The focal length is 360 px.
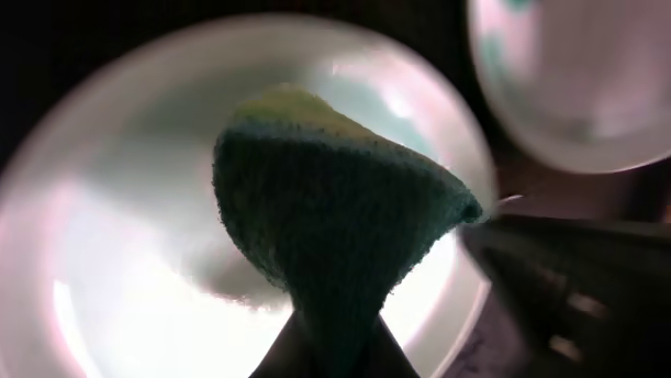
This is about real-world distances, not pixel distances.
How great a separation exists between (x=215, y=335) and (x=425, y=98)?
13.2 centimetres

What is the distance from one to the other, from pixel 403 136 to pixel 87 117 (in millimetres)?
116

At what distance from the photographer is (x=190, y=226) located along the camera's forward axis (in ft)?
0.44

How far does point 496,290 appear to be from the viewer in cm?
15.0

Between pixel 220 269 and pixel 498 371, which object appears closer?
pixel 220 269

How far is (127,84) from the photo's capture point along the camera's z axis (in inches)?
4.52

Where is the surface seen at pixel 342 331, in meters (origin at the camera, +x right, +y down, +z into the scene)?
(0.001, 0.030, 0.074)

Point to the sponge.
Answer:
(333, 203)

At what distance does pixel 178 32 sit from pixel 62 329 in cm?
11.2

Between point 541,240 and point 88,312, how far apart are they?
0.543ft

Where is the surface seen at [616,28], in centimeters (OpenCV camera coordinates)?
(14.6, -8.3, 18.4)

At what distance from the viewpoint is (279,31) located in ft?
0.41

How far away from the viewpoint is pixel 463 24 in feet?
0.51

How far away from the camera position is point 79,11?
0.349 ft

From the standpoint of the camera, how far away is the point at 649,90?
0.19m

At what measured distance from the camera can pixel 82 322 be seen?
0.13 m

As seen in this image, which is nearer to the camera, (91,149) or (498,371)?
(91,149)

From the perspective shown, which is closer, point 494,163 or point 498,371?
point 494,163
